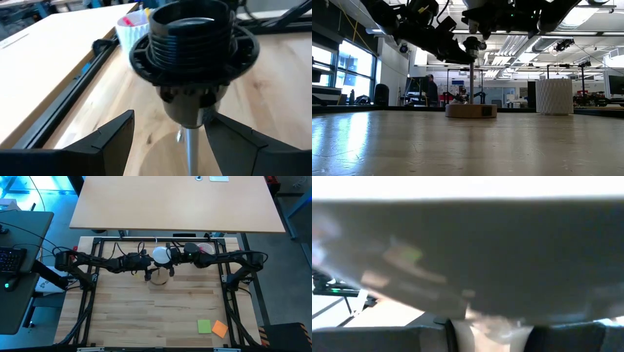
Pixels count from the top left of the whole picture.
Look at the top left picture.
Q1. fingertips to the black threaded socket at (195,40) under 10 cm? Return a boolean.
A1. true

